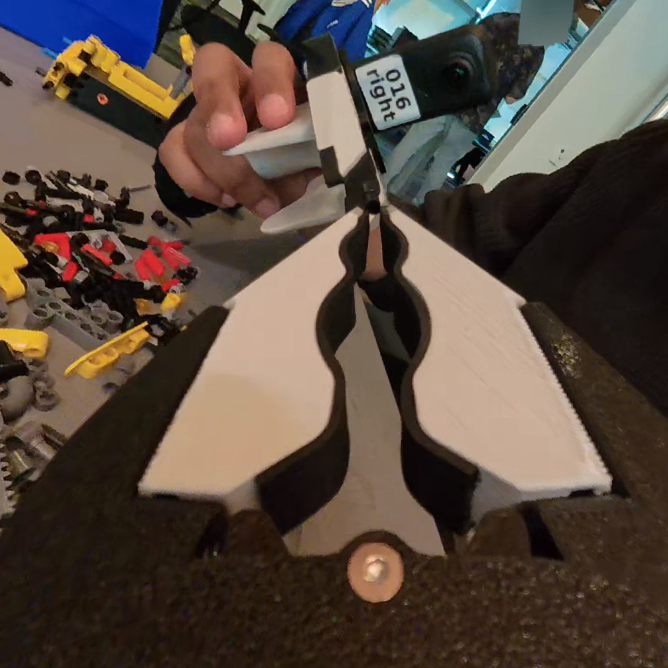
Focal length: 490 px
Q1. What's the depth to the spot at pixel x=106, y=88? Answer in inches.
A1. 14 in

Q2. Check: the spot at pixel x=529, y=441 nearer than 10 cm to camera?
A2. yes

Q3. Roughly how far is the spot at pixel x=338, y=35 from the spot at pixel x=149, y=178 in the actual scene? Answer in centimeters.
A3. 210 cm

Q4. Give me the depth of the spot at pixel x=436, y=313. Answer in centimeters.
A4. 9 cm

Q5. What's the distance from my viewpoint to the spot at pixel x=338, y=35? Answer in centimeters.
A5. 204 cm

